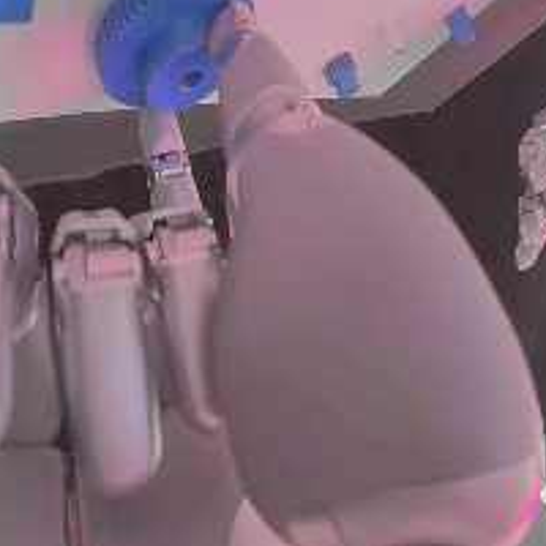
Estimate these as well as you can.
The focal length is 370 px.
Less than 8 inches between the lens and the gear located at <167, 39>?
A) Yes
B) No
A
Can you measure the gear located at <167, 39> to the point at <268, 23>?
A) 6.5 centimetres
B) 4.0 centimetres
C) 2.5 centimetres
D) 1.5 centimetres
A
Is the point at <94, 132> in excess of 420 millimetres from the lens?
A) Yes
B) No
B
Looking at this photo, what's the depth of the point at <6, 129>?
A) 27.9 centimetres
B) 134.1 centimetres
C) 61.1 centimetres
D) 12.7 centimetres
D
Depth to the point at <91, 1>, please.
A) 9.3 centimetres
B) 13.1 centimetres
A
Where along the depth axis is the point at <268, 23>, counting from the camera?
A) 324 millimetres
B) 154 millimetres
B
